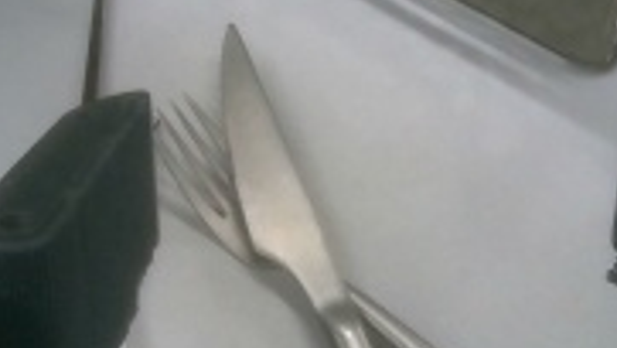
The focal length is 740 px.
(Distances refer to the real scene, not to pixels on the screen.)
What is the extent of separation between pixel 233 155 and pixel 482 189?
3.14 inches

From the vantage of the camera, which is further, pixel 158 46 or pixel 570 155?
pixel 158 46

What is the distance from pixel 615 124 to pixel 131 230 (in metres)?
0.206

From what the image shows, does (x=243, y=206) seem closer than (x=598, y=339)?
No

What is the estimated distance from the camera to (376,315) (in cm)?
20.7

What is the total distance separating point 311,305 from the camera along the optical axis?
8.20 inches

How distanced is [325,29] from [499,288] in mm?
129

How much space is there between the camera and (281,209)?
22.4 centimetres

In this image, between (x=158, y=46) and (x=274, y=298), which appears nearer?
(x=274, y=298)

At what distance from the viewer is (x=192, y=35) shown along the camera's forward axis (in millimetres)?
297

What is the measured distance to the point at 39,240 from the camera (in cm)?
6.8

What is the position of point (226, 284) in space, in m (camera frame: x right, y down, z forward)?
(-0.024, 0.032, 0.221)

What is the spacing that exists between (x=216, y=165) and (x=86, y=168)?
0.173 metres

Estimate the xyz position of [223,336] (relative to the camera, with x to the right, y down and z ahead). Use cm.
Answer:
(-2.3, 4.4, 21.1)

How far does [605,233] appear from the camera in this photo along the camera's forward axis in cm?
22.3

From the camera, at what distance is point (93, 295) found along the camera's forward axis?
0.079m

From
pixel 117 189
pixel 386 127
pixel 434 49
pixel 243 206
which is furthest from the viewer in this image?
pixel 434 49

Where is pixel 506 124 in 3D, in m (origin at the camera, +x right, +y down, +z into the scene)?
(0.068, -0.017, 0.254)

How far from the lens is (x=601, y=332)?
20.3 cm

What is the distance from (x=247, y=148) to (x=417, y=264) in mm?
64

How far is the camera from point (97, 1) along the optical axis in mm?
314

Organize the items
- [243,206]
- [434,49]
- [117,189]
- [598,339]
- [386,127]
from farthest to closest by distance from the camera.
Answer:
[434,49] > [386,127] > [243,206] > [598,339] > [117,189]

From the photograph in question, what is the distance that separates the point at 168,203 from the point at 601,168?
0.140 meters
